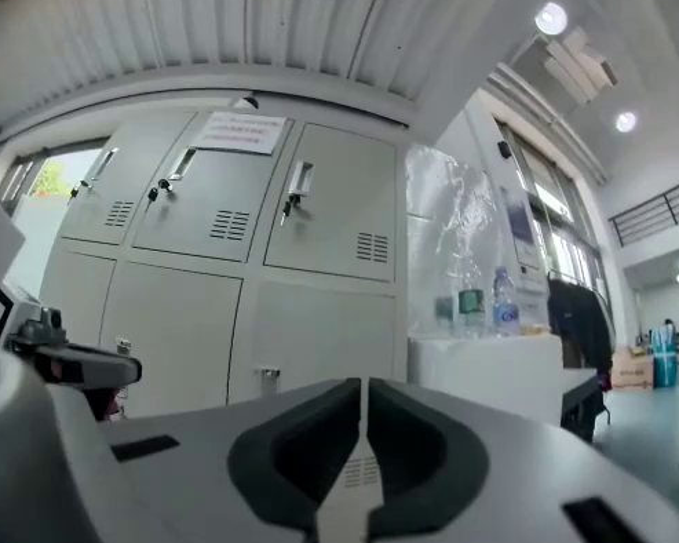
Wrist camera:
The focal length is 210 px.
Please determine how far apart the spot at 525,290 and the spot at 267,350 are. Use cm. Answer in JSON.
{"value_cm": 154.7}
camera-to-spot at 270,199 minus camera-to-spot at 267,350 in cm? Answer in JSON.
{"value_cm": 8.8}
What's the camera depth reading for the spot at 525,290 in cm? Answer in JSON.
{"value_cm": 107.5}
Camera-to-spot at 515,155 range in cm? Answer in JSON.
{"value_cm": 233.4}
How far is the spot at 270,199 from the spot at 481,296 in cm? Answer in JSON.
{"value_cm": 53.0}
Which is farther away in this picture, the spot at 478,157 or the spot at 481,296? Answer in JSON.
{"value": "spot at 478,157"}
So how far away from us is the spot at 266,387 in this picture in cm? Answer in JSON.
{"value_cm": 31.4}
